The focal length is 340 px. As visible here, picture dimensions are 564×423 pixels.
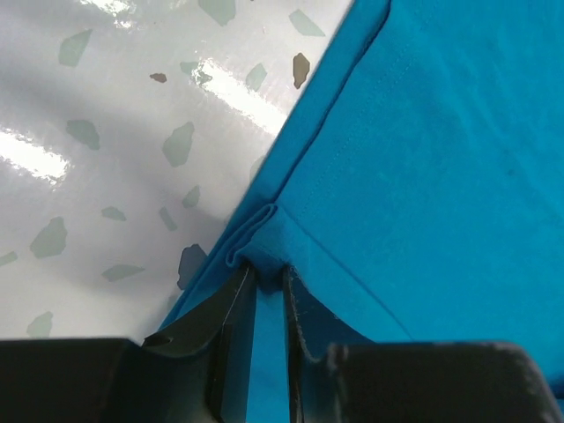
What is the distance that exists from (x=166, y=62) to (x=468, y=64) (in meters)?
0.136

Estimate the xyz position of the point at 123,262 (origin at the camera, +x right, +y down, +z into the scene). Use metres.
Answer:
(-0.065, 0.019, 0.135)

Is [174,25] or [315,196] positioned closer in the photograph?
[174,25]

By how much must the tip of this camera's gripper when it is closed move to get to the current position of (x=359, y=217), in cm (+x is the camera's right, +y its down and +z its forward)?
(4.4, -2.3, 2.4)

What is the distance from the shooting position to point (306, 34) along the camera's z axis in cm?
12.9

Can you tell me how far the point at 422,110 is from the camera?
161 millimetres

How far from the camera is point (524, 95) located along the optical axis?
18.1cm

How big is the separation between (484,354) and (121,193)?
0.124 m

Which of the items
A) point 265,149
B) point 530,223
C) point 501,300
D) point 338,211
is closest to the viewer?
point 265,149

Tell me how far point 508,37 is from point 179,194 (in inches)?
6.68

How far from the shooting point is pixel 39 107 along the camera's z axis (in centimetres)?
10.7

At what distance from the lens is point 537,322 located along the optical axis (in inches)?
10.84

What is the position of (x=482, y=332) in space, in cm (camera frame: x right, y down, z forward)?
(14.4, 8.7, 25.2)

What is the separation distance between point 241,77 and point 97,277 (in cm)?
9.5

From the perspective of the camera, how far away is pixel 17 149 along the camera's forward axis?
109mm

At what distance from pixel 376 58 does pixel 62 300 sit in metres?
0.160

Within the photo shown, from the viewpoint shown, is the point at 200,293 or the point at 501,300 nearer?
the point at 200,293

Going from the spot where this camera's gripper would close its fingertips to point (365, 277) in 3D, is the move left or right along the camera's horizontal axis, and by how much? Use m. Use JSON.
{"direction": "right", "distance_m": 0.050}

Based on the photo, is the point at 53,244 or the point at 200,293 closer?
the point at 53,244

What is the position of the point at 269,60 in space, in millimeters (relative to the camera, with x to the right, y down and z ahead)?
(-7, -57, 128)

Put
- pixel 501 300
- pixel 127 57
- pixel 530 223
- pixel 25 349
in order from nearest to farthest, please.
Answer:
pixel 25 349, pixel 127 57, pixel 530 223, pixel 501 300

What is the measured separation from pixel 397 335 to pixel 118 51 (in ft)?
0.683

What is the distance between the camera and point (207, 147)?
0.131 meters

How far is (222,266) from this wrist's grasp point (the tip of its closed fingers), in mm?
21

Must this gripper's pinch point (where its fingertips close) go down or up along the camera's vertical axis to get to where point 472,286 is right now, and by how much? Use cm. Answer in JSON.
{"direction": "down", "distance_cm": 2.4}

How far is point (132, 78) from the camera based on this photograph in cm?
11.4

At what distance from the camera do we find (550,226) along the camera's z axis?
233 millimetres
